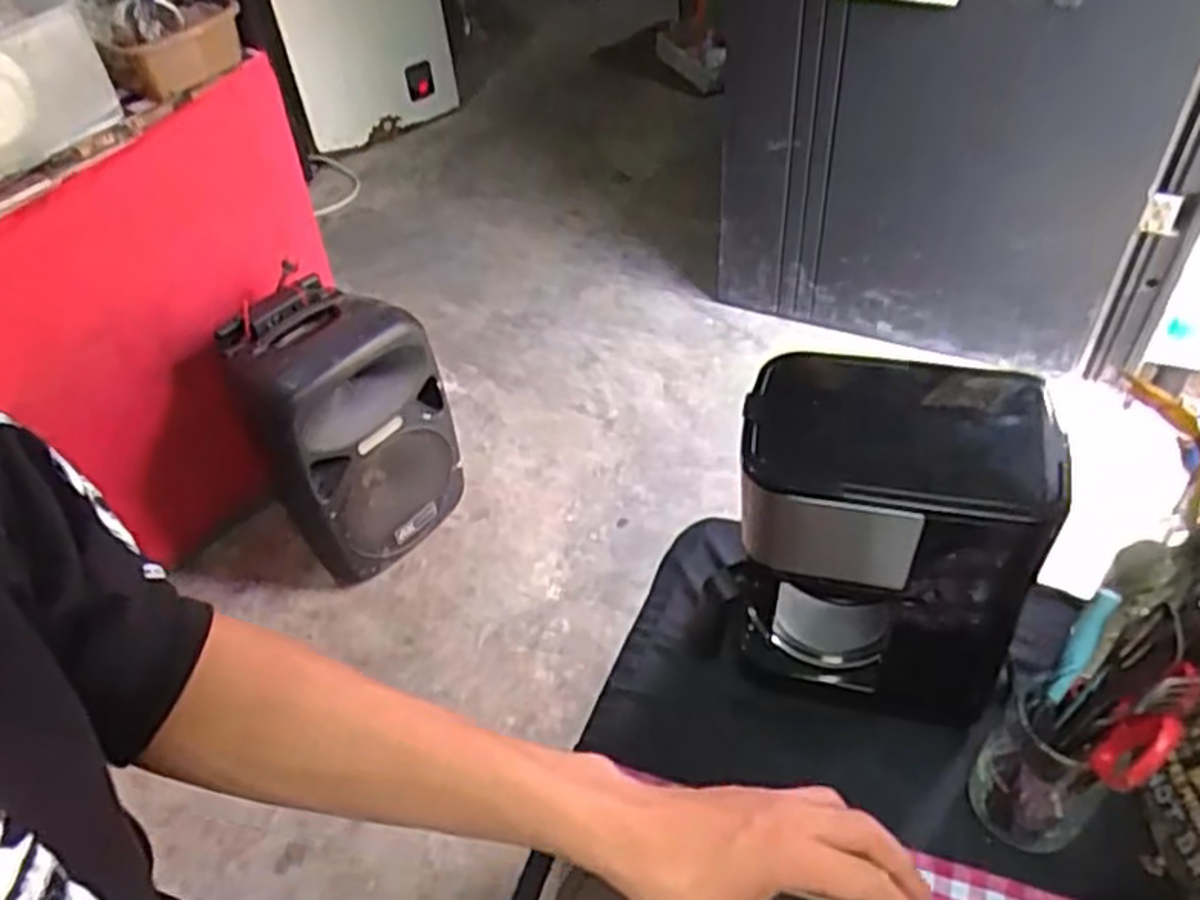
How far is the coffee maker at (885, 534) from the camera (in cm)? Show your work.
Edge pixels: (903, 360), (906, 708)
Real span ≈ 25.9 cm
Span in the image = √((906 - 903)² + (708 - 360)²) = 348 px
Focal length ≈ 890 px
Depth = focal length × real span / span in the image = 890 × 25.9 / 348 = 66.2 cm
